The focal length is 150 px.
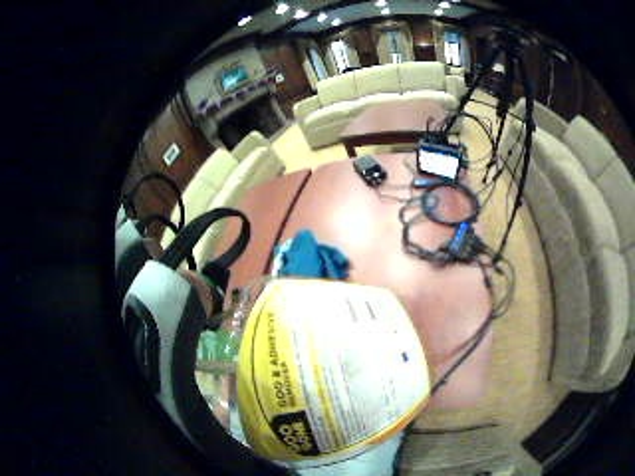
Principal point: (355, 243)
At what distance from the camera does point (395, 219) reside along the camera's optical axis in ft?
1.281

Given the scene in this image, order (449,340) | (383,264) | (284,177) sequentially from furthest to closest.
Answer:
(284,177) → (383,264) → (449,340)

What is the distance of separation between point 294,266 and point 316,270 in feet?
0.218

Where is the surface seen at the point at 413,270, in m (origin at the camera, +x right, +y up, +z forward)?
(0.128, -0.060, 0.315)

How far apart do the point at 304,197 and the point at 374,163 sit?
0.301m

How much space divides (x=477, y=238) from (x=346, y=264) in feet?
1.074

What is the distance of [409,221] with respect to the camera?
371mm

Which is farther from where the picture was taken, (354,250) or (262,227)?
(262,227)

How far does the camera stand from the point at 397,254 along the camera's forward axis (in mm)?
343

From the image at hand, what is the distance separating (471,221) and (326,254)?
383 mm

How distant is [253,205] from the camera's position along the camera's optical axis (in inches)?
28.66

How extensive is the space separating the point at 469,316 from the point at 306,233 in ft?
1.356

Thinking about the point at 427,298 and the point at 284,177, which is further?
the point at 284,177

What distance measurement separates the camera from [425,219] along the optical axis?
372 millimetres

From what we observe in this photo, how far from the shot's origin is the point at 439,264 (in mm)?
304

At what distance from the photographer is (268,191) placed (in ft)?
2.325

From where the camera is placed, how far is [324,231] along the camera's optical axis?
461 mm

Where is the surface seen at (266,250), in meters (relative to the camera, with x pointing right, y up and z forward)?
(-0.321, -0.028, 0.498)

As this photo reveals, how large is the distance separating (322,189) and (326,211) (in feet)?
0.398

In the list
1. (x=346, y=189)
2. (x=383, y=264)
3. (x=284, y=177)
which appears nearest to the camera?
(x=383, y=264)

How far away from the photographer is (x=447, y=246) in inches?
12.00

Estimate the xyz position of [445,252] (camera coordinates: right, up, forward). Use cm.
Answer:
(20.5, -2.2, 30.9)

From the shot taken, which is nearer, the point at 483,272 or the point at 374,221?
the point at 483,272
